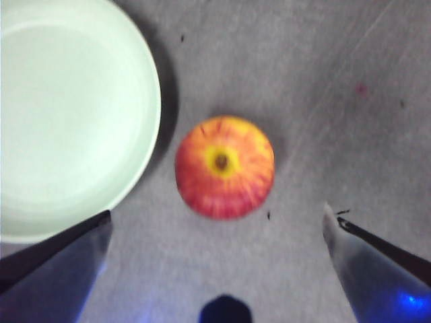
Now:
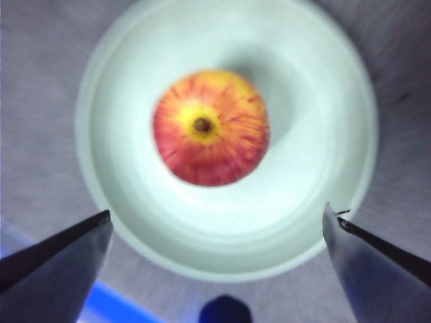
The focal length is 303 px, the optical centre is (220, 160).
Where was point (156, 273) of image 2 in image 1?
hidden
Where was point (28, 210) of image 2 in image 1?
out of view
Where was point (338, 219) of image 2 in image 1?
on the gripper
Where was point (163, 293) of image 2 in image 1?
hidden
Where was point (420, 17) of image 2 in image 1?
out of view
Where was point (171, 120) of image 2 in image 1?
moved
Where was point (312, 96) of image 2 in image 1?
[107, 51]
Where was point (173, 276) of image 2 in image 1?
hidden
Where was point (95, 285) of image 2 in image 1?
on the gripper
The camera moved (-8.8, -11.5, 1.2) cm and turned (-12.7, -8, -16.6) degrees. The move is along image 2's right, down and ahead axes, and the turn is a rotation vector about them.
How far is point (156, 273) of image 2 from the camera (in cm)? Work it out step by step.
Same point in image 1: hidden, so can't triangulate
Depth by eye ≈ 26.2 cm
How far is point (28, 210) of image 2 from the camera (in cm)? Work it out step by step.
Same point in image 1: out of view, so can't triangulate
Depth by eye ≈ 26.8 cm
